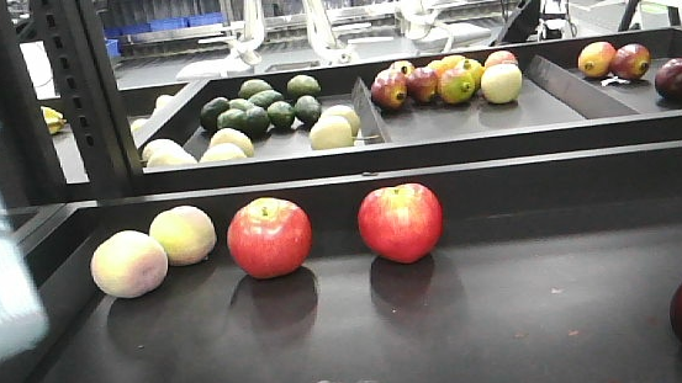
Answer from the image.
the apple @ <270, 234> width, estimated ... 9.7 cm
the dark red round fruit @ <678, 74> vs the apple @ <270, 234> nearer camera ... the apple
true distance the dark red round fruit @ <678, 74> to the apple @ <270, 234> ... 89.9 cm
